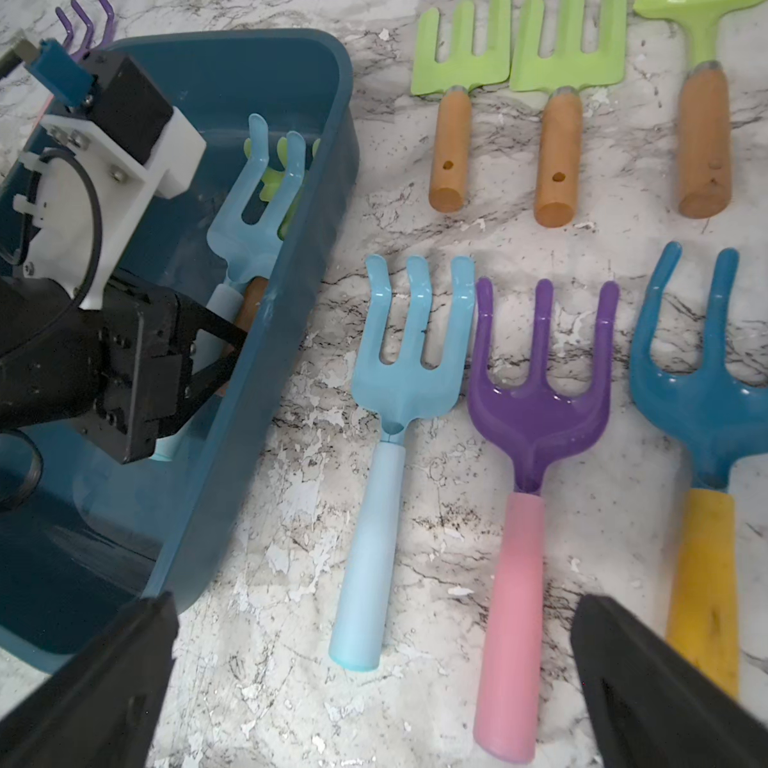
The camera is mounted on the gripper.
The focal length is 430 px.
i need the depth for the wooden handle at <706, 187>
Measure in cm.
22.1 centimetres
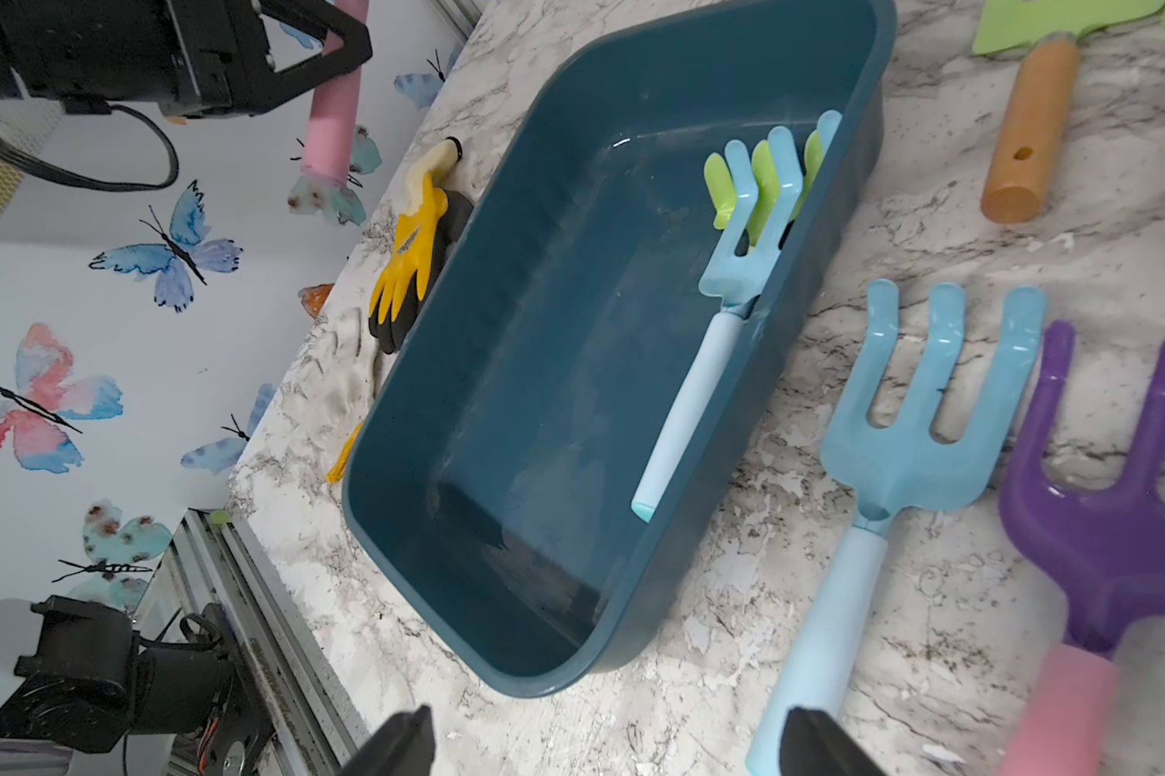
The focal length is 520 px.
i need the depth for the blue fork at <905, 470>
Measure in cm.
22.0 centimetres
